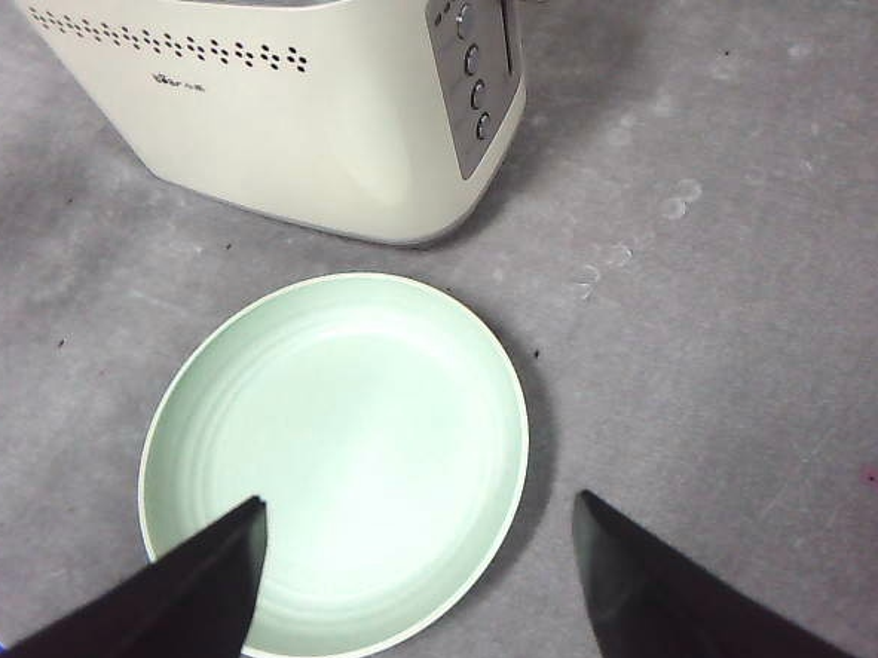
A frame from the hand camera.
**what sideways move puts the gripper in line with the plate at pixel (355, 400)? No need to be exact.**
0.03 metres to the left to line up with the plate.

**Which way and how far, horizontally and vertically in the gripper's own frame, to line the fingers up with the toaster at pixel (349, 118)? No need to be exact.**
The sideways and vertical offset from the gripper's axis to the toaster at pixel (349, 118) is 0.03 metres to the left and 0.06 metres up.

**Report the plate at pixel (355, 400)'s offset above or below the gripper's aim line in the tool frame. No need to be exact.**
The TCP, moving up or down in the gripper frame to center on the plate at pixel (355, 400), needs to go 0.08 metres down.

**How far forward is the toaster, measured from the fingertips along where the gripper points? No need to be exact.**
Estimated 0.22 metres.

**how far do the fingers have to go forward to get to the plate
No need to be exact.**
0.22 metres forward.

